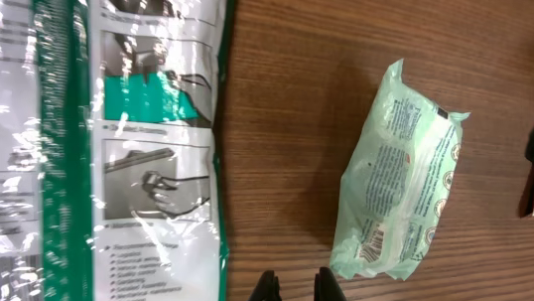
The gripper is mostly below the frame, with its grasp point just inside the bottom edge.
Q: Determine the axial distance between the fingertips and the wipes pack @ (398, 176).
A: Still 3.9 in.
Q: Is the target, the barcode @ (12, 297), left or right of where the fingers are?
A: Left.
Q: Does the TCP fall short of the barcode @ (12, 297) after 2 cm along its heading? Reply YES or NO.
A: YES
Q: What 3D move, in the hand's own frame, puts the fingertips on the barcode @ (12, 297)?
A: Move 4.9 in left, 1.5 in down and 1.2 in forward.
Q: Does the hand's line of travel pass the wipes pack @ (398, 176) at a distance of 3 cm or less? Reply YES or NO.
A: NO
